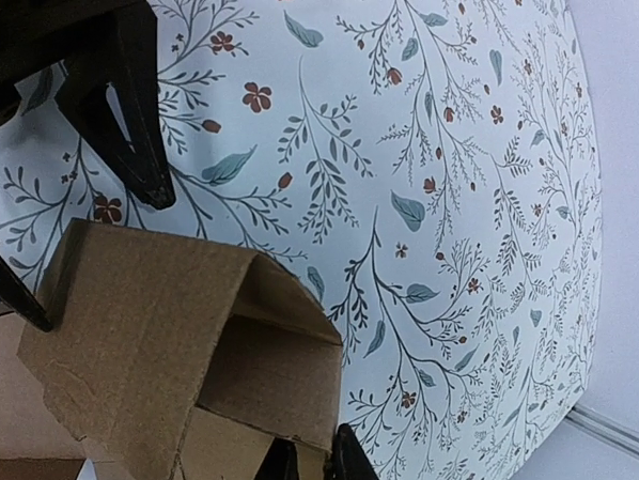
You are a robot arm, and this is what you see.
How far is the box @ (188,354) laterally from where the fingertips are?
Answer:
Left: 2.8 cm
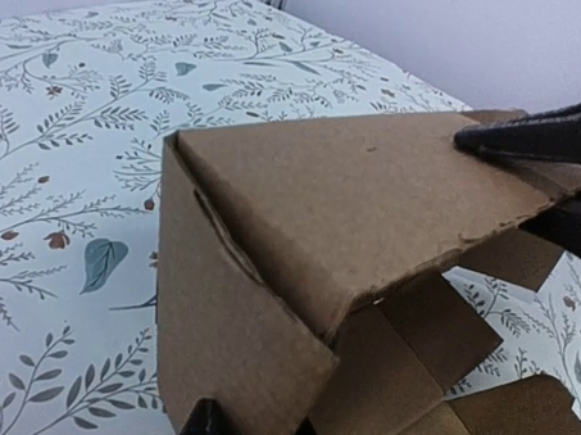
How far is the box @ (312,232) laterally from where the fingertips are?
Answer:
Right: 0.9 cm
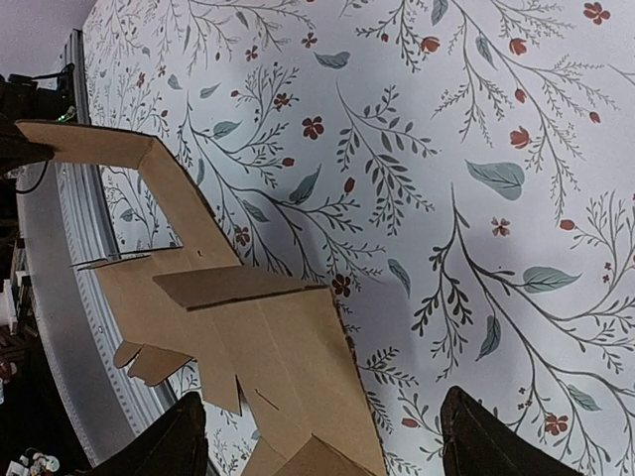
How far is the cardboard @ (205,326) laterally from where the fingertips are?
Answer:
Left: 9.1 cm
